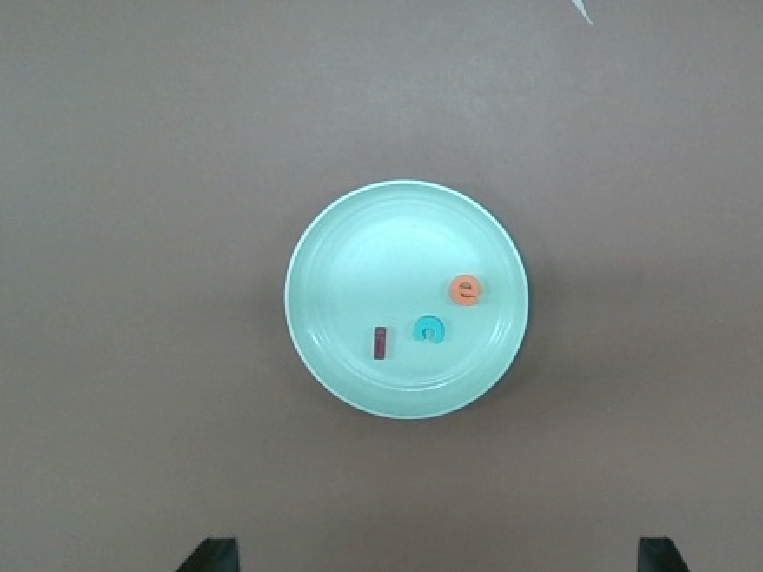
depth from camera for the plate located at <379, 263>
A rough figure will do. It's about 56 centimetres away.
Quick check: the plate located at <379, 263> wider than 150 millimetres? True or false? True.
